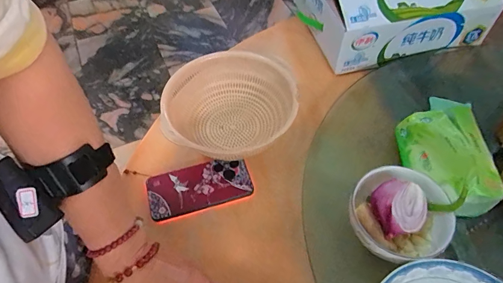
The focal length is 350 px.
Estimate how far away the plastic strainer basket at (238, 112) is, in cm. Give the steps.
Edge pixels: (160, 105), (298, 105)
True span across the view ≈ 24.3 cm
Span in pixels = 298 − 160 = 138 px
Depth = focal length × true span / span in pixels = 350 × 24.3 / 138 = 61.6 cm
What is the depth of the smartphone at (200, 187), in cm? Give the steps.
Edge pixels: (148, 201), (249, 174)
True span across the view ≈ 17.0 cm
Span in pixels = √((249 − 148)² + (201 − 174)²) = 105 px
Depth = focal length × true span / span in pixels = 350 × 17.0 / 105 = 56.7 cm
